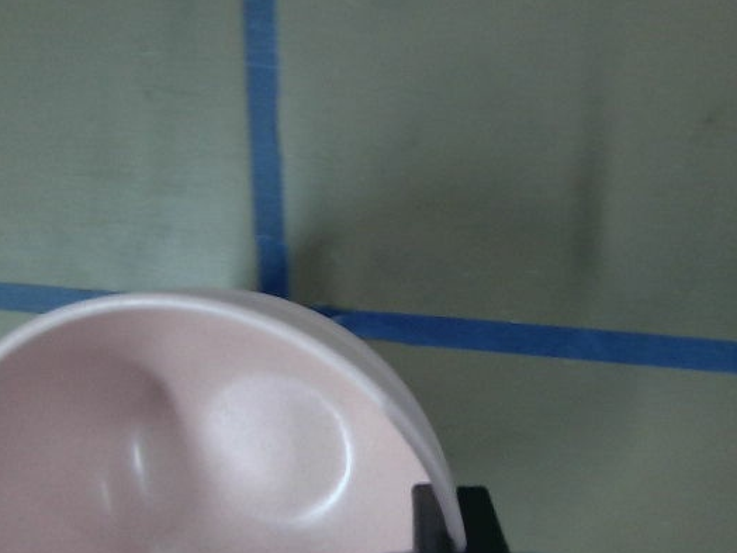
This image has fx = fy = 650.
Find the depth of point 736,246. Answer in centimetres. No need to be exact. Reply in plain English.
The camera is 18 cm from point 736,246.
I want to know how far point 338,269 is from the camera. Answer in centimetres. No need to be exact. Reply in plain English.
Maybe 20 cm.
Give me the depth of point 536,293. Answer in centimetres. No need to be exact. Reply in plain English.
Maybe 19 cm.
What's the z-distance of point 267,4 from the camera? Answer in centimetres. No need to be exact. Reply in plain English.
Roughly 19 cm.
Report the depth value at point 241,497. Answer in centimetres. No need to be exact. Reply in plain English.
Roughly 19 cm.
